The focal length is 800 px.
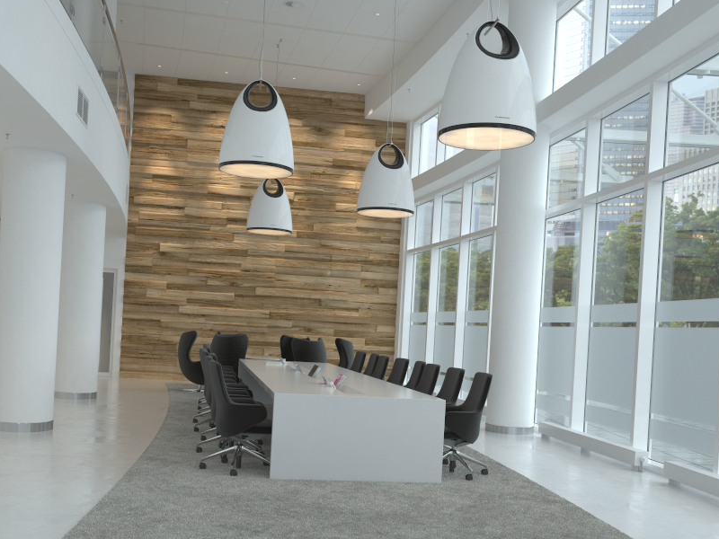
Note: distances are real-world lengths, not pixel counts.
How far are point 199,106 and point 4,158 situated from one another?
31.2 ft

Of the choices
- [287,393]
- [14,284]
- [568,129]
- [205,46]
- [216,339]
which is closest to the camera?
[287,393]

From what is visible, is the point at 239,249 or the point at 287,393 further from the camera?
the point at 239,249

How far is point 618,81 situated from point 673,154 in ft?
3.71

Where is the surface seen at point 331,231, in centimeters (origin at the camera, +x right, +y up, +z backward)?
(-65, 86, -1825)

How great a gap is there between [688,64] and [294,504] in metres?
6.08

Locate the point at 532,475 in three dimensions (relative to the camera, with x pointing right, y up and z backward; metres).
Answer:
(1.67, -1.99, -7.62)

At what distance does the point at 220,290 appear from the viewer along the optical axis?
17770mm

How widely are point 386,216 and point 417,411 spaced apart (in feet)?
19.4

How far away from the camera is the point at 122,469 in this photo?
263 inches

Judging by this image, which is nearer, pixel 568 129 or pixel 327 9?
pixel 568 129

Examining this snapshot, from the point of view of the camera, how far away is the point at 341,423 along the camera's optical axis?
6726mm

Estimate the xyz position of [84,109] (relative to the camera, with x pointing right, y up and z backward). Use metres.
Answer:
(-2.99, 1.73, -8.71)

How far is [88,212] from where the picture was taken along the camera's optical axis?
489 inches

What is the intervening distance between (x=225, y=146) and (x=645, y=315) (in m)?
5.03

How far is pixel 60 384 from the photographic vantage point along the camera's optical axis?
12.2 metres

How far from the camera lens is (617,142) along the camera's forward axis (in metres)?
10.1

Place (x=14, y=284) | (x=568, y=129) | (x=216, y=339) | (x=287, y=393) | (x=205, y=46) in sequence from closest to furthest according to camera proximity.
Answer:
(x=287, y=393) < (x=14, y=284) < (x=568, y=129) < (x=216, y=339) < (x=205, y=46)

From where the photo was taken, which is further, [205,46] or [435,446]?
[205,46]

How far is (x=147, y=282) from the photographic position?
17491 mm

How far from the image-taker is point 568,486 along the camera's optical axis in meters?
7.15

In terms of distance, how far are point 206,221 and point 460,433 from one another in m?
11.7

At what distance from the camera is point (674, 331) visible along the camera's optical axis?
8.44 m
